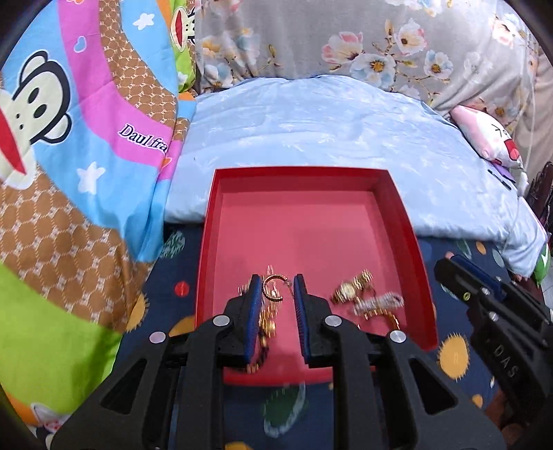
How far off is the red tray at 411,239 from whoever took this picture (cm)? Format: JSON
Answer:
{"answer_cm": 21.7}
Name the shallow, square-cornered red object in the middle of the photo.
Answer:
a red tray
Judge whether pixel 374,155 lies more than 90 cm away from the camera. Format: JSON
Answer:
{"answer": false}
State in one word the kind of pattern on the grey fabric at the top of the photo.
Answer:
floral
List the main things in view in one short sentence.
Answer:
A red tray holding jewelry, colorful cartoon bedding, a pale blue cover, floral fabric and black gripper parts are in view.
